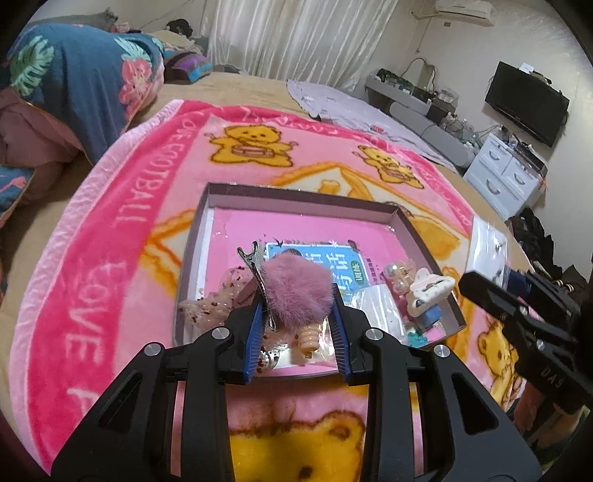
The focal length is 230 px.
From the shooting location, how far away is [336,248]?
0.290 metres

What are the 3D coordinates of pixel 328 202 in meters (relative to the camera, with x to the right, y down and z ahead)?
(0.047, -0.049, 0.324)

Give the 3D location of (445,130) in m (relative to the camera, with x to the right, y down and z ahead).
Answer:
(1.411, -0.994, 1.642)

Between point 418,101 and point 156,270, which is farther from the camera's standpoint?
point 418,101

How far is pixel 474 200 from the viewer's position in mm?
672

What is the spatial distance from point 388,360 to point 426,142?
83.46 inches

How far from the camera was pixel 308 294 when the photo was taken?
99 mm

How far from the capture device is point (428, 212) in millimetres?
455

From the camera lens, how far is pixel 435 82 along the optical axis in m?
1.796

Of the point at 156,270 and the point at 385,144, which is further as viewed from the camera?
the point at 385,144

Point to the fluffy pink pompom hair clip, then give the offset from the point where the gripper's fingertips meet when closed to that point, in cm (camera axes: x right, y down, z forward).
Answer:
[297,293], offset (0.1, -1.0, -3.3)

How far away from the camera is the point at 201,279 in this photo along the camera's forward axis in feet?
0.701

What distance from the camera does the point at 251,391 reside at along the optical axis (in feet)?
0.495

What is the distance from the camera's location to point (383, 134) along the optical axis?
0.815 m

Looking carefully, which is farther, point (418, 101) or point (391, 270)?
point (418, 101)

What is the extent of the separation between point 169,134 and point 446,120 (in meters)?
2.329

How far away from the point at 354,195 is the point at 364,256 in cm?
15.9

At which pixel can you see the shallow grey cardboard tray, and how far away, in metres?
[404,223], 0.337 metres

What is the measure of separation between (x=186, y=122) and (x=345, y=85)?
2.652 metres
